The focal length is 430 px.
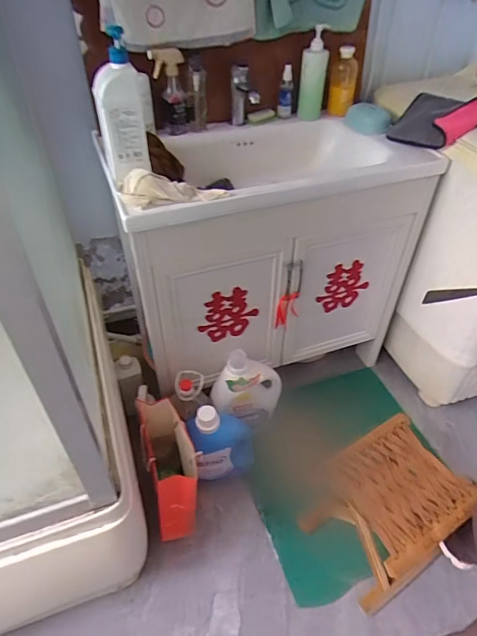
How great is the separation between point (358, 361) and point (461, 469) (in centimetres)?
47.9

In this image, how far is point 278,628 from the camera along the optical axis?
3.344ft

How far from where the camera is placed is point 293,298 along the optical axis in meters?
1.198

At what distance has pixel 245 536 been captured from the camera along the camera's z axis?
116.7 cm

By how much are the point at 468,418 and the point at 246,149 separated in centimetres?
108.6

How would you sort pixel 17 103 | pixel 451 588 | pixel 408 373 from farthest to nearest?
pixel 408 373 > pixel 451 588 > pixel 17 103

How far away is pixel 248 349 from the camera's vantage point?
128.0cm

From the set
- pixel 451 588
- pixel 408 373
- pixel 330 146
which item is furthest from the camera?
pixel 408 373

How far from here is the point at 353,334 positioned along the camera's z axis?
1426 millimetres

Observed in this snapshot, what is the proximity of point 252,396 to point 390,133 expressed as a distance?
80.7cm

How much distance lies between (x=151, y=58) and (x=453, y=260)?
0.876m

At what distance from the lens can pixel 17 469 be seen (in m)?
0.629

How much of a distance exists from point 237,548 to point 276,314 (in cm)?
63.5

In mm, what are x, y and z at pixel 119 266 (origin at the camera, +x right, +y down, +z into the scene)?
(-415, -181, 1513)

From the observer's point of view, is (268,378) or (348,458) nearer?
(348,458)

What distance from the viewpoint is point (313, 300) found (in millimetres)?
1252

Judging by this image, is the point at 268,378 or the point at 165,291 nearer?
the point at 165,291

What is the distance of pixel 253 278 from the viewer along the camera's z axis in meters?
1.116

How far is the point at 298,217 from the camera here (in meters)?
1.008

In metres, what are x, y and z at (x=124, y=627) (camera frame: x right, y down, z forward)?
(-0.264, 0.718, 1.005)

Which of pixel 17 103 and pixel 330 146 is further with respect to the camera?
pixel 330 146

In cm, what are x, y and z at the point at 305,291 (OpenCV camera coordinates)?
(18.7, -7.3, 121.6)

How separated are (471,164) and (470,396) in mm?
753
